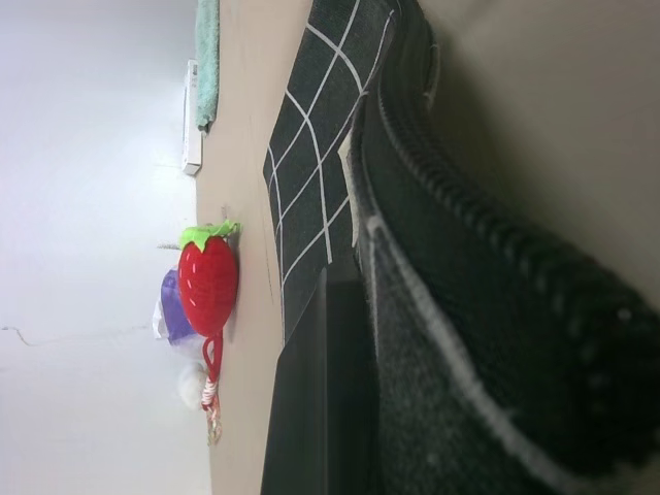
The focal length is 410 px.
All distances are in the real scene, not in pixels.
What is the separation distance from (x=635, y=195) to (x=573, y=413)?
4.3cm

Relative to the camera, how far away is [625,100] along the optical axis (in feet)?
0.249

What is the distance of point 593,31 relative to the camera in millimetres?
81

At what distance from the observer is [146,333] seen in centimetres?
60.9

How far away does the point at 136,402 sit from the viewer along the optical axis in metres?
0.561

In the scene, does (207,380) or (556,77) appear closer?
(556,77)

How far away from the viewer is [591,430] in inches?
2.23

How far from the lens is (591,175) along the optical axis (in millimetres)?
81

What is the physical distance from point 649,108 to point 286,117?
0.208 m

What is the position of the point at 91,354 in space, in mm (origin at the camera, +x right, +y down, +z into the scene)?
(-340, 152, 568)

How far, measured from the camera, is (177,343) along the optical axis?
1.701ft

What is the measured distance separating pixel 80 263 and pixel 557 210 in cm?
68.7

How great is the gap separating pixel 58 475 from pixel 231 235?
1.262ft

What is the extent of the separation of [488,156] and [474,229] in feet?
0.130

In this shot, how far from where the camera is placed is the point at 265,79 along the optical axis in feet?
1.007

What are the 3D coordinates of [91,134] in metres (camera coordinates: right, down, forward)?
(-0.432, -0.206, 0.721)

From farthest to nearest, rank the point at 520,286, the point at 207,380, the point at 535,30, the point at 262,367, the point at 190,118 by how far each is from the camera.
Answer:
the point at 190,118 > the point at 207,380 > the point at 262,367 > the point at 535,30 > the point at 520,286

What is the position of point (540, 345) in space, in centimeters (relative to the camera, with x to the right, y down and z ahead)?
(3.4, 1.6, 6.5)

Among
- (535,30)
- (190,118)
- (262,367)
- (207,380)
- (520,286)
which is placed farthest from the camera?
(190,118)

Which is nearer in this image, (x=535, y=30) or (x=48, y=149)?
(x=535, y=30)

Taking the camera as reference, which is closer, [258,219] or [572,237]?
[572,237]

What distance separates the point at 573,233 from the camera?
0.085m

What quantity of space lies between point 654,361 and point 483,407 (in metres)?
0.025
